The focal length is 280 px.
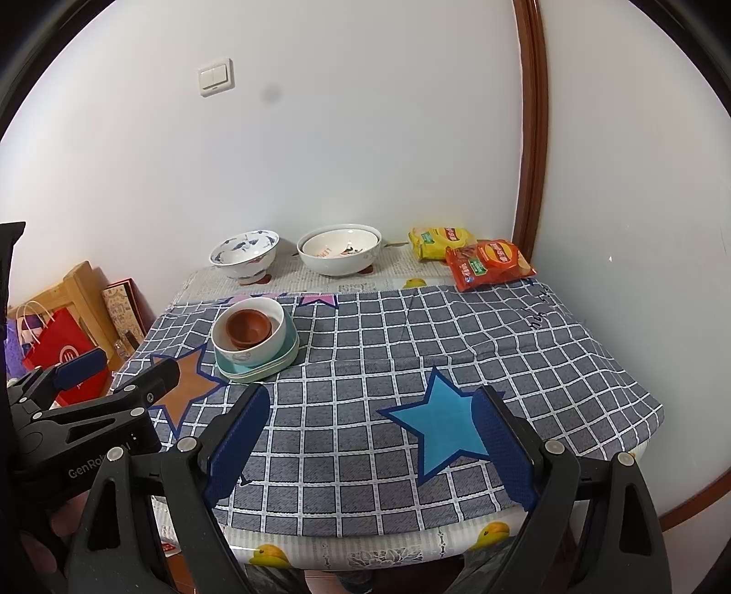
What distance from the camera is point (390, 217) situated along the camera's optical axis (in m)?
0.719

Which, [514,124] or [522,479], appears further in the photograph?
[514,124]

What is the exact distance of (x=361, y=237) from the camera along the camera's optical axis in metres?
0.689

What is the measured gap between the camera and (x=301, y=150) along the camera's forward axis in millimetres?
589

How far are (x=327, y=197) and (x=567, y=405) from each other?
678mm

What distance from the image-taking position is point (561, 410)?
1.033 feet

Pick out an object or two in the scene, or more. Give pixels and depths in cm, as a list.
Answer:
- red snack bag (489, 265): 54.6 cm
- yellow snack bag (439, 242): 64.1 cm

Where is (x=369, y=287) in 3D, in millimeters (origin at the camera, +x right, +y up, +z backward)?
(-4, 50, -576)

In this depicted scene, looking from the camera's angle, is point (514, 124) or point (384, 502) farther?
point (514, 124)

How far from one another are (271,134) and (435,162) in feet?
1.377

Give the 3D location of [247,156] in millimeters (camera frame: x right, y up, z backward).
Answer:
(-309, 385, -576)

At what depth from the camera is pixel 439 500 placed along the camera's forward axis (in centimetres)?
25.2

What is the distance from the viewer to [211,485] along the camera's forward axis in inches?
2.38

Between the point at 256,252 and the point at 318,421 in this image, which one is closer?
the point at 318,421

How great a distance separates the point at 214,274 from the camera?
68.1 cm

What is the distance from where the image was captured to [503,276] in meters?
0.545

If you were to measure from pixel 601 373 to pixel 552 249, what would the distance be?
0.431 m

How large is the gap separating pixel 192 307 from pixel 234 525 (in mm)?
492
